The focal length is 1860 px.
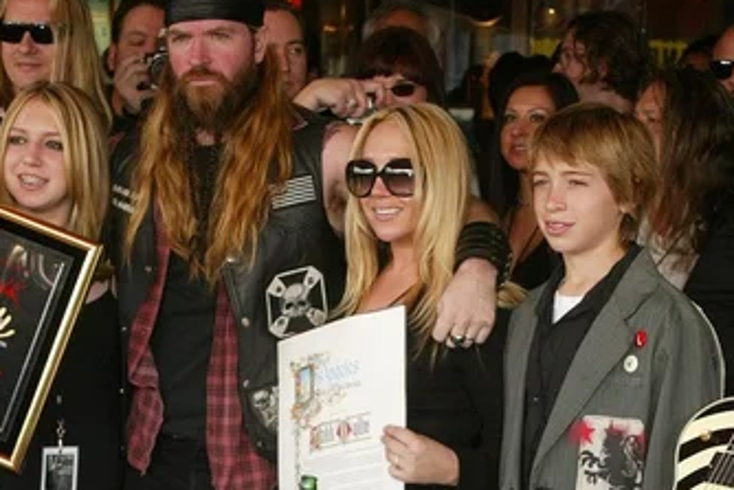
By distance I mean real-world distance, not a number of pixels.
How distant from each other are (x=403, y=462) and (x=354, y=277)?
2.04 ft

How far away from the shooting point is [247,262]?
4.38 m

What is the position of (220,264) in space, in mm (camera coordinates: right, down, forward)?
(-345, 47, 4377)

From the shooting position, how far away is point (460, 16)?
9.57 meters

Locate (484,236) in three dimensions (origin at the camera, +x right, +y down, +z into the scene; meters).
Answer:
(0.26, -0.02, 4.18)

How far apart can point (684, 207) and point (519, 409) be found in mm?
1611

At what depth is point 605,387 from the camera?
3.82 m

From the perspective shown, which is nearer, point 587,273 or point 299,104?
point 587,273

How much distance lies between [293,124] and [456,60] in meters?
5.03

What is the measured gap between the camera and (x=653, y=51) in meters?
9.30

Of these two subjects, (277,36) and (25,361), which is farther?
(277,36)

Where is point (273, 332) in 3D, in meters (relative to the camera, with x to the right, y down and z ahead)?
(-0.22, 0.21, 4.36)

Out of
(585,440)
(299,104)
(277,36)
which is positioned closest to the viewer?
(585,440)

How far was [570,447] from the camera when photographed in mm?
3829

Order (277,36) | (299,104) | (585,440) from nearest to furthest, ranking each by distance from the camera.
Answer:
(585,440) → (299,104) → (277,36)

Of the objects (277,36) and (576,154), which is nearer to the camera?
(576,154)

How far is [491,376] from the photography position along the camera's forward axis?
13.5 ft

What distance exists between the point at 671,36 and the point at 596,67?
2.76 metres

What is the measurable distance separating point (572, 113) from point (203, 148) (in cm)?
96

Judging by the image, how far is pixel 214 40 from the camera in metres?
4.59

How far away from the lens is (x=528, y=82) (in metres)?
6.02

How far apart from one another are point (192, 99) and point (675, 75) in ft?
5.87

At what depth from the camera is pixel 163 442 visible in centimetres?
442
